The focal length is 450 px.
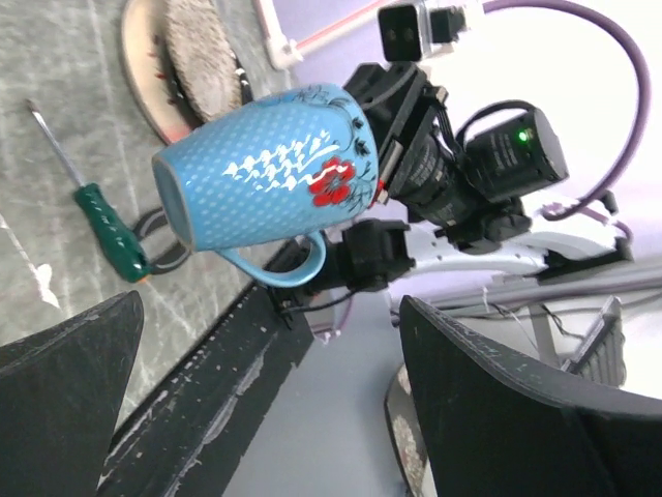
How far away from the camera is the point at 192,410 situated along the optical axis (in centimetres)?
39.8

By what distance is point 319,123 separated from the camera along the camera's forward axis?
22.4 centimetres

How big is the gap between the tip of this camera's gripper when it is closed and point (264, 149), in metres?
0.094

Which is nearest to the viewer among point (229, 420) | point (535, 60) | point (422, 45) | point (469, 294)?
point (422, 45)

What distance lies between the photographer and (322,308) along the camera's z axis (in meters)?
0.619

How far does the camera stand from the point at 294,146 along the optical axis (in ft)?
0.715

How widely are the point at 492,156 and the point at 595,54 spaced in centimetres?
48.2

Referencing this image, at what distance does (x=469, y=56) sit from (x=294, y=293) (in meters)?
0.465

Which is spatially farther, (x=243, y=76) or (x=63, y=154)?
(x=243, y=76)

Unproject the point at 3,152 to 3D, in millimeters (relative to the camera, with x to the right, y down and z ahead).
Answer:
(-231, -68, 292)

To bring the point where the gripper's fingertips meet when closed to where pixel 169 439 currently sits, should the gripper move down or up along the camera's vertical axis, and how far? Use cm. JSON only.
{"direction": "down", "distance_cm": 14.4}

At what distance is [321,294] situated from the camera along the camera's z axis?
63.3 centimetres

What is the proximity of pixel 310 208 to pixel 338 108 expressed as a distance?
0.177 ft

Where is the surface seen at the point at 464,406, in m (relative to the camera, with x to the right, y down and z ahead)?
(0.028, 0.033, 0.097)

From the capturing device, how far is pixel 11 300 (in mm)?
276

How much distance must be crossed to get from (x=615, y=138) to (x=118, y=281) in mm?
750

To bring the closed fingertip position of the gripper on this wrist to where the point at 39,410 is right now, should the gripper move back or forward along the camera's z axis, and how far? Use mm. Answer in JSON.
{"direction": "back", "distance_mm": 65}

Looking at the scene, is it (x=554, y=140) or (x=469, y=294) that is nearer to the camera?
(x=554, y=140)

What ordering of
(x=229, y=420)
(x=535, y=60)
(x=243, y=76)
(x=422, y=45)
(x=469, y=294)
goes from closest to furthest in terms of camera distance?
(x=422, y=45), (x=229, y=420), (x=243, y=76), (x=535, y=60), (x=469, y=294)

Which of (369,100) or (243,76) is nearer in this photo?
(369,100)

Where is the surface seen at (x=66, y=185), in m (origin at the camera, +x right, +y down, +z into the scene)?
(-0.208, -0.049, 0.332)

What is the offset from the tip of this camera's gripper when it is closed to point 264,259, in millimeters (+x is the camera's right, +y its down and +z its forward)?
(-65, -5, 413)

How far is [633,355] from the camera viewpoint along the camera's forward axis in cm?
97.1

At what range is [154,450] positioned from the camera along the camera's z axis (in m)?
0.350

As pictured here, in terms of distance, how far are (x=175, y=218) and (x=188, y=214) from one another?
2.0 centimetres

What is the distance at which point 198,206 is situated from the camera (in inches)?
8.22

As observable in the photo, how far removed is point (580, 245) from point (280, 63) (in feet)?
1.606
